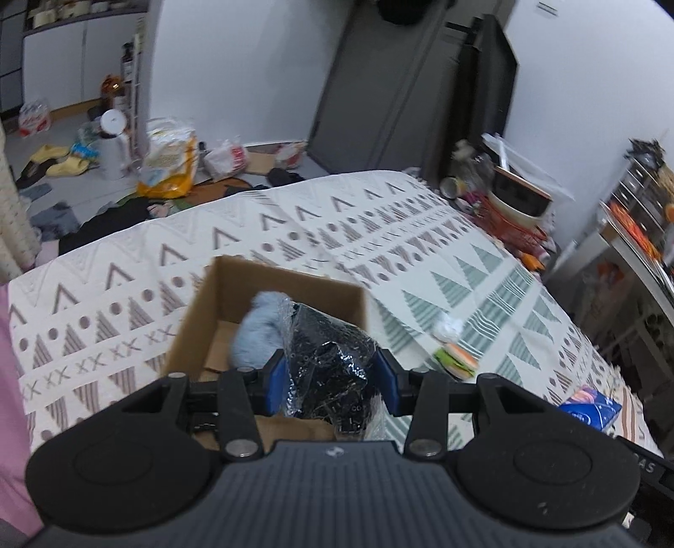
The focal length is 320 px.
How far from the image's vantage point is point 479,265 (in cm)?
56.6

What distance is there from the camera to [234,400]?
0.264ft

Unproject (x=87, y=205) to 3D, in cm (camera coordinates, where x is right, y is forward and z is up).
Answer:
(-100.6, 96.3, 30.8)

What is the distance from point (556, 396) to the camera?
0.389 metres

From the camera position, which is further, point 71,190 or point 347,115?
point 347,115

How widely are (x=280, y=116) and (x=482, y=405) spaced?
1.643m

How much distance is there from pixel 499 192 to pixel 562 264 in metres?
0.267

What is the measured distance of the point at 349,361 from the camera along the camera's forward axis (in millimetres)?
137

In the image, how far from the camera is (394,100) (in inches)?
47.84

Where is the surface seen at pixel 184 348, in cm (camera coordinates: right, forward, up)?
(-12.3, 23.5, -5.6)

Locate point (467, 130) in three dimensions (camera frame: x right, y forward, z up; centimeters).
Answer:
(36.2, 72.2, 40.7)

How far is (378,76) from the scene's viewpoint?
1218 millimetres

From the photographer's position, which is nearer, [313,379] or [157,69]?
[313,379]

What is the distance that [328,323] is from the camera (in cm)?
14.8

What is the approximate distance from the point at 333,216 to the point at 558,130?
885 mm

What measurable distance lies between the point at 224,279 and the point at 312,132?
158.3cm

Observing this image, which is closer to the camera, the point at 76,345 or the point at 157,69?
the point at 76,345

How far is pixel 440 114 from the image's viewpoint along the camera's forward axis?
0.724 metres

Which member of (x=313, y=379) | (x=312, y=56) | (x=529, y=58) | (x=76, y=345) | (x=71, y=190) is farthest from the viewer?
(x=312, y=56)

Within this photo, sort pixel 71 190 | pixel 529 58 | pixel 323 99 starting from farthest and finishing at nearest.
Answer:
1. pixel 323 99
2. pixel 71 190
3. pixel 529 58

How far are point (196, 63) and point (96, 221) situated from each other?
727mm

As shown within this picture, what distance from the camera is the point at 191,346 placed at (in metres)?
0.253

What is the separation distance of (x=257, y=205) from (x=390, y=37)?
119.0 cm
